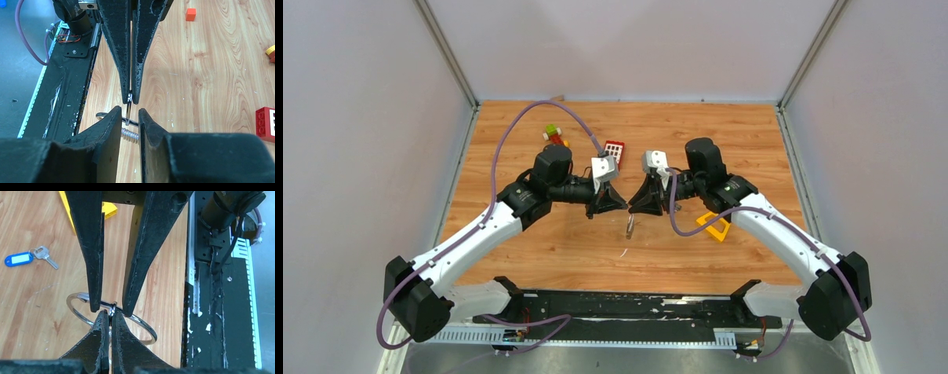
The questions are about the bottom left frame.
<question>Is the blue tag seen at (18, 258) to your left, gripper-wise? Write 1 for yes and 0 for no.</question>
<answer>1</answer>
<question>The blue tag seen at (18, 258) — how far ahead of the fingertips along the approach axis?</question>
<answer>21 centimeters.</answer>
